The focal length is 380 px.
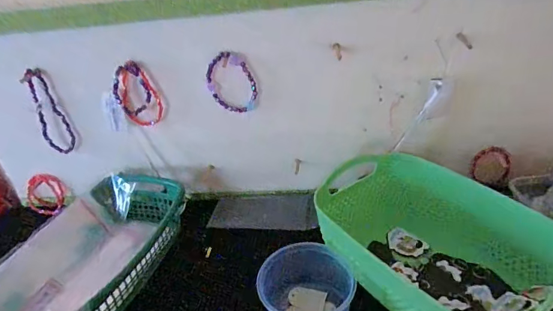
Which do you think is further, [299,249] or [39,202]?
[39,202]

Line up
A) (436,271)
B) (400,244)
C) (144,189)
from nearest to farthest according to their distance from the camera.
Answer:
(436,271) < (400,244) < (144,189)

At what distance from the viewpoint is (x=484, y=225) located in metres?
0.429

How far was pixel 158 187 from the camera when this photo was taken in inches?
22.02

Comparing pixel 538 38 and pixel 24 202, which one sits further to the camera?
pixel 24 202

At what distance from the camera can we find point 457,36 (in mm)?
452

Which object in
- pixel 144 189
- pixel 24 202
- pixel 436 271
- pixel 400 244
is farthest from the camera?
pixel 24 202

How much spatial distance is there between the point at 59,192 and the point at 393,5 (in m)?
0.575

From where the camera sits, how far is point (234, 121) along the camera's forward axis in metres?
0.605

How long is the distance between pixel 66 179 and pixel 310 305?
20.40 inches

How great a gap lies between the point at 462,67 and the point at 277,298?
351 mm

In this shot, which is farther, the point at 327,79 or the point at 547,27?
the point at 327,79

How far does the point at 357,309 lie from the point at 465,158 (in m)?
0.259

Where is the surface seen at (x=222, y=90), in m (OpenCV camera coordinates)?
(-0.071, -0.085, 0.502)

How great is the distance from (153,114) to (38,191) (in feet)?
0.879

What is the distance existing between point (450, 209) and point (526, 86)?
0.189 meters

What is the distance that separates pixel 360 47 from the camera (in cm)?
55.5

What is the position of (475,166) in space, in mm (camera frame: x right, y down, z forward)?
(277, 15, 530)

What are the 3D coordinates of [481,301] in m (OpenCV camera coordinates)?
(0.207, 0.148, 0.385)

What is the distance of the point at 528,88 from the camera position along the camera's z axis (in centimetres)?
48.4

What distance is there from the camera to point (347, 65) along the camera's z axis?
572 mm

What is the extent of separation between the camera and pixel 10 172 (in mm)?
605

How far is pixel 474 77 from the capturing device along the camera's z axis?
1.573 feet
